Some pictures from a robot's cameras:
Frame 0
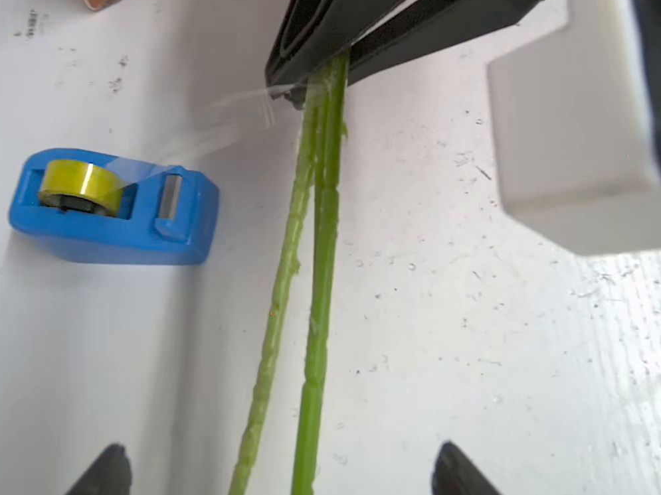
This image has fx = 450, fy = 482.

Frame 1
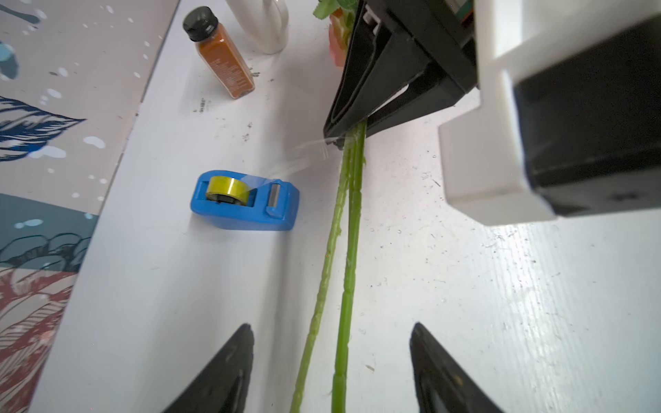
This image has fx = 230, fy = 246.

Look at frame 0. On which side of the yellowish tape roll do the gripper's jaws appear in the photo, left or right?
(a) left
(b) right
b
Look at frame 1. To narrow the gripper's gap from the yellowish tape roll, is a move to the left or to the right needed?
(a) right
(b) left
b
